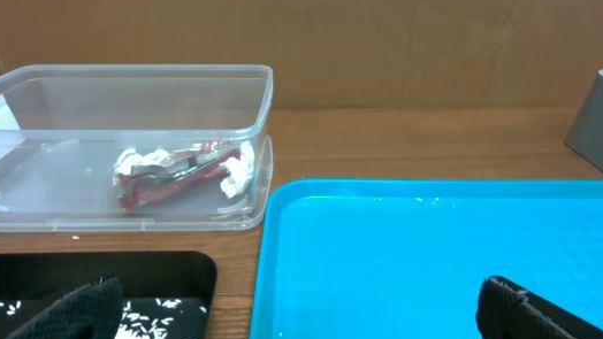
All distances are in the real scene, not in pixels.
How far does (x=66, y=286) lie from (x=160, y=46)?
0.388m

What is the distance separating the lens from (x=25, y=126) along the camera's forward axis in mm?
453

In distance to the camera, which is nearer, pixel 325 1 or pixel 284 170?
pixel 284 170

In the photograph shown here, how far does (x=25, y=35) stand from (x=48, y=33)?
0.114 ft

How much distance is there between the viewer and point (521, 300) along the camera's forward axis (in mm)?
80

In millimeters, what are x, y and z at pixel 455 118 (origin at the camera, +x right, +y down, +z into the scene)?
(240, -79, 581)

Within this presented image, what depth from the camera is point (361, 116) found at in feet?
1.929

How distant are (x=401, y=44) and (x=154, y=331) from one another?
0.497 m

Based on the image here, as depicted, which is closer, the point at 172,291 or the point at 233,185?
the point at 172,291

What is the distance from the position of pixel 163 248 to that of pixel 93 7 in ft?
1.297

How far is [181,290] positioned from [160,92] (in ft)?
0.911

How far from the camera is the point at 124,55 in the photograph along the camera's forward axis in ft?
1.848

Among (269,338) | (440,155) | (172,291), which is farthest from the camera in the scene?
(440,155)

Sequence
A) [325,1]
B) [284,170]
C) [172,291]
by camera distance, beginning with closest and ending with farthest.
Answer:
[172,291], [284,170], [325,1]

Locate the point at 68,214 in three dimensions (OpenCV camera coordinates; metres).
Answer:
(-0.231, 0.044, 0.369)

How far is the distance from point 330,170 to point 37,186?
304 millimetres

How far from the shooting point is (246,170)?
0.352 meters

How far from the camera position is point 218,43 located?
1.828ft

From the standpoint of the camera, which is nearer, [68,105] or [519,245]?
[519,245]

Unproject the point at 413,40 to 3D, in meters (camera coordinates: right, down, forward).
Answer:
(0.171, -0.196, 0.562)

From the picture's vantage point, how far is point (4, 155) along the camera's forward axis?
332mm

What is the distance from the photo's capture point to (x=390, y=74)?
0.588 m

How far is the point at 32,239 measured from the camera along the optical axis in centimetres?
35.0
